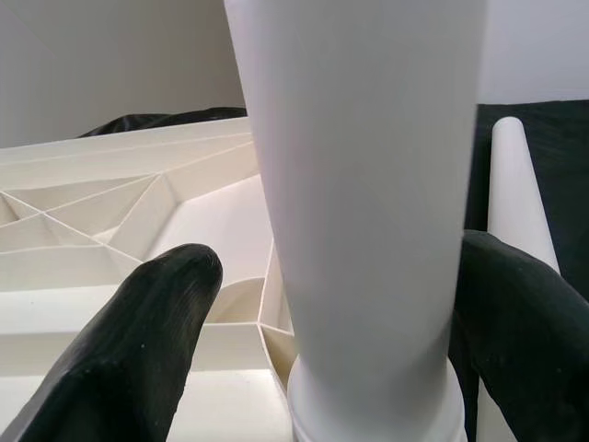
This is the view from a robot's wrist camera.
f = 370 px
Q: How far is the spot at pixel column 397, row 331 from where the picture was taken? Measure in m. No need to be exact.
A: 0.07
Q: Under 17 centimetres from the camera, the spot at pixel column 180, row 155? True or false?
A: false
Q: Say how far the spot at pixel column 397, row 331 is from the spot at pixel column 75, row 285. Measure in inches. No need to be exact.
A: 9
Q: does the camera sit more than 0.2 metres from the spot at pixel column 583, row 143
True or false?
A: true
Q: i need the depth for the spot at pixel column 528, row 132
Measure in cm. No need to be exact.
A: 35
